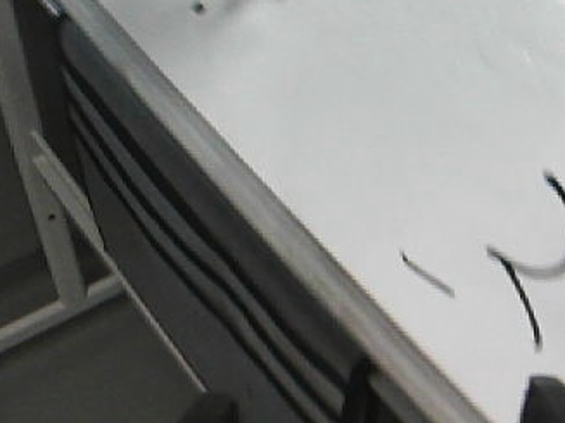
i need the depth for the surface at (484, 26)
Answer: The range from the camera to the surface at (484, 26) is 33 centimetres.
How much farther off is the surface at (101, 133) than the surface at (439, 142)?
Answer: From the camera, the surface at (101, 133) is more distant than the surface at (439, 142) by 33 centimetres.
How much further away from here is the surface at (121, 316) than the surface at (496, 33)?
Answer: How much farther the surface at (121, 316) is than the surface at (496, 33) from the camera: 102 centimetres.
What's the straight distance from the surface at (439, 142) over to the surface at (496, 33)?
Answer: The distance of the surface at (439, 142) from the surface at (496, 33) is about 5 centimetres.
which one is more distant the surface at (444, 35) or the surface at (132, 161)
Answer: From the camera's viewpoint, the farther of the surface at (444, 35) and the surface at (132, 161) is the surface at (132, 161).
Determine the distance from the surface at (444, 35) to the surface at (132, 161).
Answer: The estimated distance from the surface at (132, 161) to the surface at (444, 35) is 33 centimetres.
